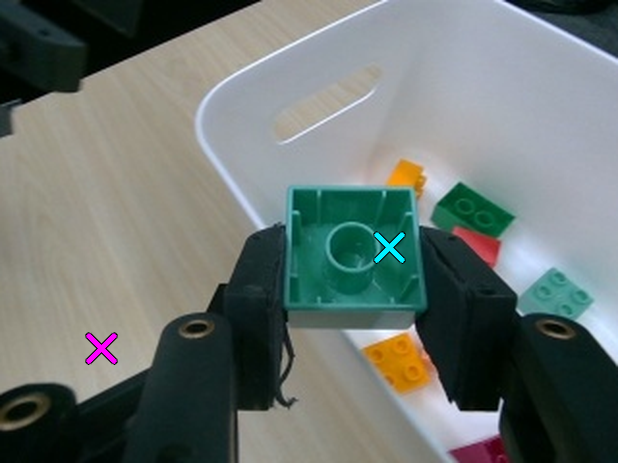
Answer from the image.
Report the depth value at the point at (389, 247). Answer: Approximately 0.101 m.
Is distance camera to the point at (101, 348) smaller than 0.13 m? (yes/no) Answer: No
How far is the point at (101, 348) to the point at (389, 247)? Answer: Straight line: 0.264 m.
